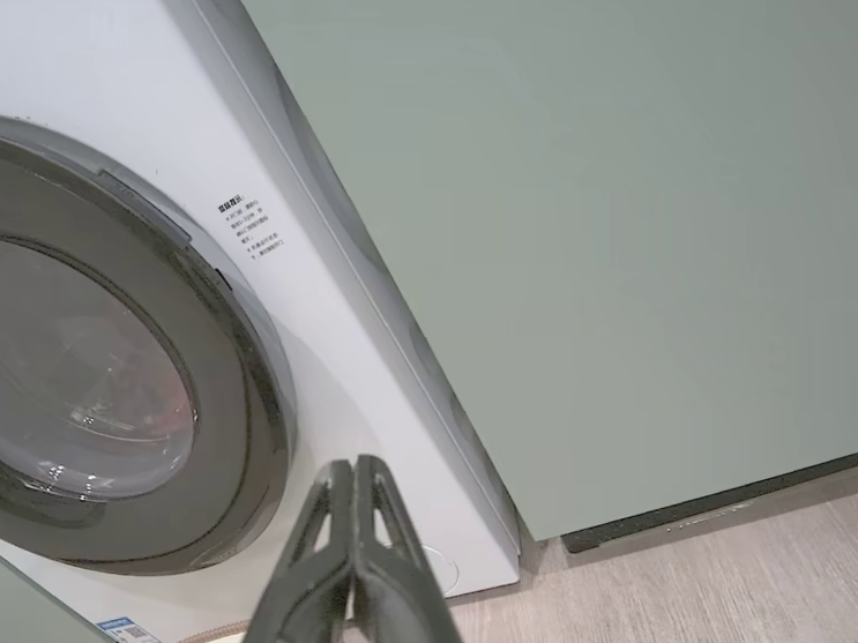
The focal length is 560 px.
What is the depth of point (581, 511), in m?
0.57
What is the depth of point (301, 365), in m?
0.49
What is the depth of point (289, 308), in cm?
45.8
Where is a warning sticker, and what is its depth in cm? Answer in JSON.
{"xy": [244, 214], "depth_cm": 41.3}
